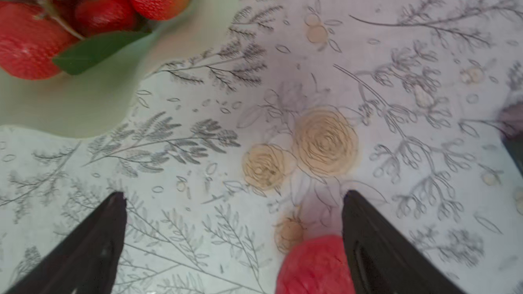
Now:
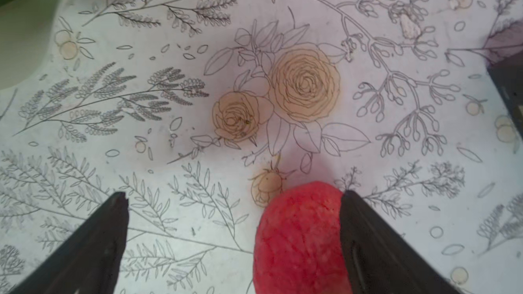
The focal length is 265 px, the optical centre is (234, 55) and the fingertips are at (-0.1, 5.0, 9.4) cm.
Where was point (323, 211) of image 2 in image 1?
[336, 263]
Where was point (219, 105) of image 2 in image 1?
[249, 155]
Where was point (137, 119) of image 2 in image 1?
[180, 161]
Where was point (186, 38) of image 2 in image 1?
[223, 95]
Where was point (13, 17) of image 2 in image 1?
[96, 77]
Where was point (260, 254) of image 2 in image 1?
out of view
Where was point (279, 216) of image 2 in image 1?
[298, 264]
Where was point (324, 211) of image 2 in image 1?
[336, 263]
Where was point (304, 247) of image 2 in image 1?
[317, 293]
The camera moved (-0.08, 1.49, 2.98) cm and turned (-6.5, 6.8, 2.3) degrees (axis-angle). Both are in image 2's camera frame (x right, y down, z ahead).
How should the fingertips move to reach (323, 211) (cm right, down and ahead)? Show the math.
Same point in image 1: (336, 263)
Lens distortion: small
Corrected for the turn = (336, 263) rotated by (6.5, -6.8, -2.3) degrees = (302, 209)
Parallax in x = 302 - 323 = -21 px
Pixels from centre = 302 - 234 = 68 px
Depth = (focal length * move right - pixels from centre * move ahead) / parallax = (265 * (-0.08) - 68 * 2.98) / (-21) = (-21.2 - 202.64) / (-21) = -223.84 / (-21) = 10.7 cm
Right of the camera: about 3.6 cm
Down from the camera: about 5.9 cm
From the fingertips = (right, down, depth) - fingertips = (3.6, 5.9, 10.7) - (-0.1, 5.0, 9.4) = (3.7, 0.9, 1.3) cm
Would closing now pinch that exact spot? maybe
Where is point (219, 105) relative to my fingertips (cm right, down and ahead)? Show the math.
Same point in image 1: (249, 155)
Lens distortion: small, but non-square pixels can throw off triangulation
Estimated depth: about 14.9 cm
Right of the camera: about -0.8 cm
Down from the camera: about 2.6 cm
From the fingertips = (right, down, depth) - fingertips = (-0.8, 2.6, 14.9) - (-0.1, 5.0, 9.4) = (-0.7, -2.4, 5.5) cm
Would closing now pinch that exact spot? no
